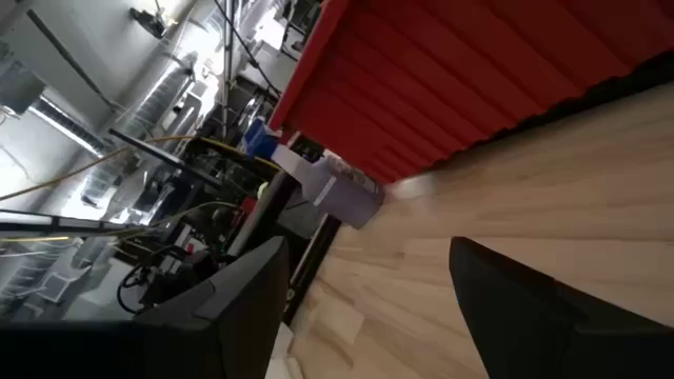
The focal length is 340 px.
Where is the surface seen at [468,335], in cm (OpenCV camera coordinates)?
(11.3, 12.5, 29.6)

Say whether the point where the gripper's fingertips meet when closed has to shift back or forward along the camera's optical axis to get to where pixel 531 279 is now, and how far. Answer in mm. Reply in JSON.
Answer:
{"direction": "back", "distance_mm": 35}

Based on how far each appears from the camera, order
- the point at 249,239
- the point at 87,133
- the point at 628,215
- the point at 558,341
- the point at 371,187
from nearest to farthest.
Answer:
the point at 558,341 < the point at 628,215 < the point at 371,187 < the point at 249,239 < the point at 87,133

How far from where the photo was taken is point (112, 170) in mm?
4177

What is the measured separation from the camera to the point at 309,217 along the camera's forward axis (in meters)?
1.082

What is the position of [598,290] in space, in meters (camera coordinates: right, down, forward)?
(0.171, 0.065, 0.222)

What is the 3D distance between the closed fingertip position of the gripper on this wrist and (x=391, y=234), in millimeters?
440

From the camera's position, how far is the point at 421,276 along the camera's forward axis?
0.404 meters

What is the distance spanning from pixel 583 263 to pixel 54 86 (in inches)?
162.78

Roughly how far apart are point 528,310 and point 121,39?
4.611 m

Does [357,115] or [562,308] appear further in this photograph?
[357,115]

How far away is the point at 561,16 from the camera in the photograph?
0.662 feet

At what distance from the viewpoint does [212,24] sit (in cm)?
473.7

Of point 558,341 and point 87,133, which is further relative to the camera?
point 87,133

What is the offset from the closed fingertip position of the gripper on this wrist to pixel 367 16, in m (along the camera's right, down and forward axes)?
(0.011, -0.151, 0.149)

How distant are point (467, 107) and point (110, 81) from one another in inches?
177.14

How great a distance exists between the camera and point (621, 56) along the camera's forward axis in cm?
21.0

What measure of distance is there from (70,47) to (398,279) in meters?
3.951

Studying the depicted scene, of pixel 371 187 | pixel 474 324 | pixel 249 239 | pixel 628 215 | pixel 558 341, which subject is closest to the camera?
pixel 558 341

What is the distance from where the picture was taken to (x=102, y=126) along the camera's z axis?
3876 millimetres

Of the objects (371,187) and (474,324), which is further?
(371,187)

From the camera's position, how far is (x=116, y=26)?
3495 millimetres

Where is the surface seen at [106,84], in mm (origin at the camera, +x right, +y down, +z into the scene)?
(-2568, -1183, 3743)

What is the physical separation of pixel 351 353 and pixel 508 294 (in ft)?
1.382

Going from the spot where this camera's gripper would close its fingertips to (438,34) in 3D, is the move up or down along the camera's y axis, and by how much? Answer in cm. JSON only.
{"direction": "up", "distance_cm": 13.3}

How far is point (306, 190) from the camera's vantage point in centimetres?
63.2

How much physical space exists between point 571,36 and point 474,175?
22.6cm
